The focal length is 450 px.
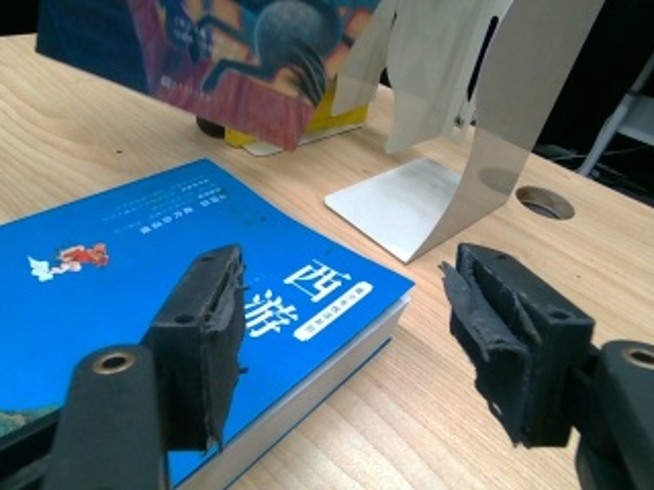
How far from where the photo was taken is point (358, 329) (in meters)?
0.186

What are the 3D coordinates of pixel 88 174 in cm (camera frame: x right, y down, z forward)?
(-17.1, -5.1, 31.2)

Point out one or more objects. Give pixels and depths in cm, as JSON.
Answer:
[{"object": "blue book", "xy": [86, 276], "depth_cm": 19.9}, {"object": "bookend", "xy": [495, 133], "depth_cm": 27.0}]

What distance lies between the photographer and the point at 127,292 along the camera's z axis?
196 mm

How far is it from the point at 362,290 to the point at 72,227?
15.1 centimetres

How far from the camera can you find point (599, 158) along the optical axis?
1.779 m

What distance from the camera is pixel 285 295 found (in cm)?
20.2

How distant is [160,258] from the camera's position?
215 millimetres

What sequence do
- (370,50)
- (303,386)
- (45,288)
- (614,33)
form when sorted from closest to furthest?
(303,386)
(45,288)
(370,50)
(614,33)

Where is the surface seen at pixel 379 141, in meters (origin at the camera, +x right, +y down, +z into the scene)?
(0.049, -0.098, 0.423)

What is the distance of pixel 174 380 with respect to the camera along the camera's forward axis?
2.77 inches

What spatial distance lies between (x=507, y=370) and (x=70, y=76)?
49.3 centimetres

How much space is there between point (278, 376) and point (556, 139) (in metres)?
2.049

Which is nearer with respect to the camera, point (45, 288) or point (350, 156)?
point (45, 288)

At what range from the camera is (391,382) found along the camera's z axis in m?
0.221

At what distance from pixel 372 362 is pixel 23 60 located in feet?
1.550

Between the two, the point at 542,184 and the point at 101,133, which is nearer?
the point at 101,133

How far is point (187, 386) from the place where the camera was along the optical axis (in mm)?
71
